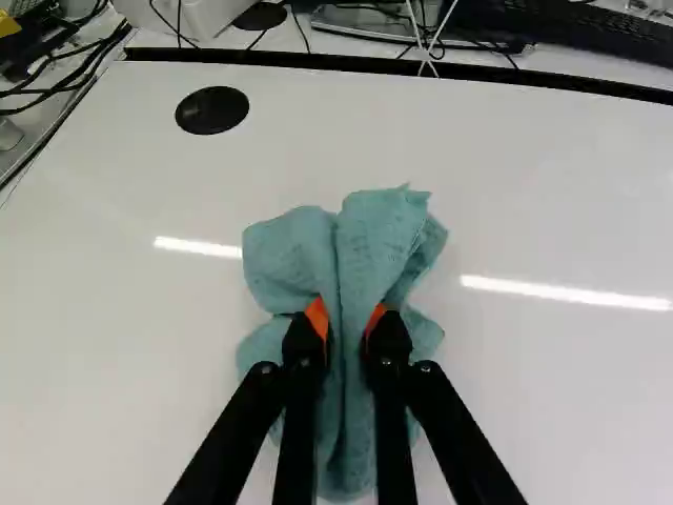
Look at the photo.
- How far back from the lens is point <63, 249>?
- approx. 219 mm
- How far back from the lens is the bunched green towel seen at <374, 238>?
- approx. 158 mm
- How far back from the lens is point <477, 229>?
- approx. 238 mm
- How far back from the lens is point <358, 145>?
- approx. 280 mm
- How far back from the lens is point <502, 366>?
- approx. 190 mm
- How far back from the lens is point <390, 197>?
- approx. 170 mm
